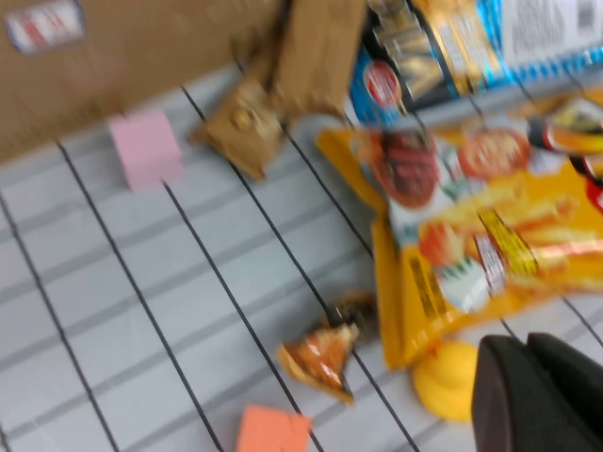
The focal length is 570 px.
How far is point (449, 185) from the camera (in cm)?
34.3
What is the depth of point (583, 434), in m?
0.077
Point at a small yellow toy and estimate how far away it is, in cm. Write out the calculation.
Pixel: (448, 377)
Endpoints: (438, 417), (445, 341)
Span in the image = sqrt((445 - 438)^2 + (417 - 341)^2) = 76 px
True span: about 4.5 cm
Depth = focal length * true span / span in the image = 570 * 4.5 / 76 = 33.8 cm
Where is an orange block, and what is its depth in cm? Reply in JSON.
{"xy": [273, 431], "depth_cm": 30.8}
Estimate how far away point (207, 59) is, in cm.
42.0
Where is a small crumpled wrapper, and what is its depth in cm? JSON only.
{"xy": [320, 358], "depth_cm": 31.9}
